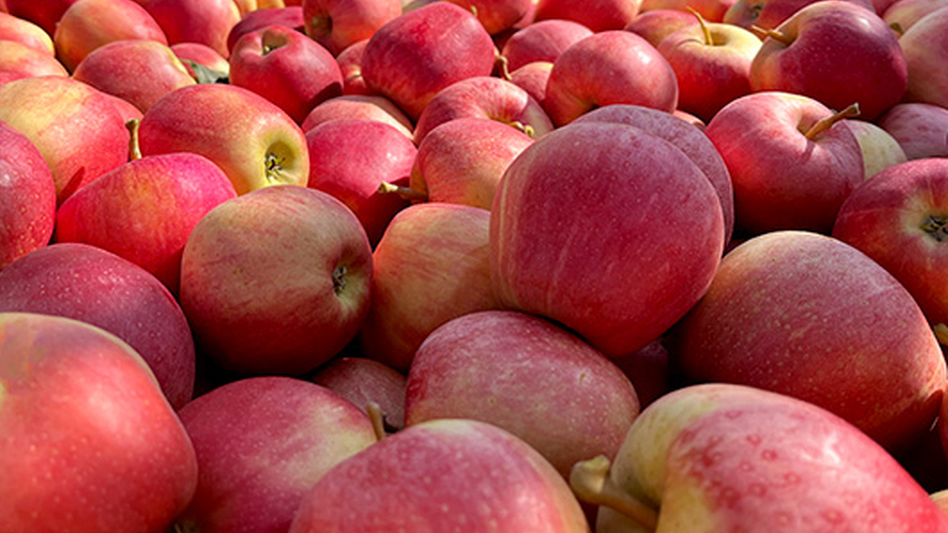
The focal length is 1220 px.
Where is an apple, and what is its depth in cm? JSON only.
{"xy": [601, 235], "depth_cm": 39.8}
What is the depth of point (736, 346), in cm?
40.7
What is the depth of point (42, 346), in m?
0.329
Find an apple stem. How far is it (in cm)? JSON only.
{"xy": [609, 492], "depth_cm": 31.7}
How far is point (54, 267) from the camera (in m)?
0.402
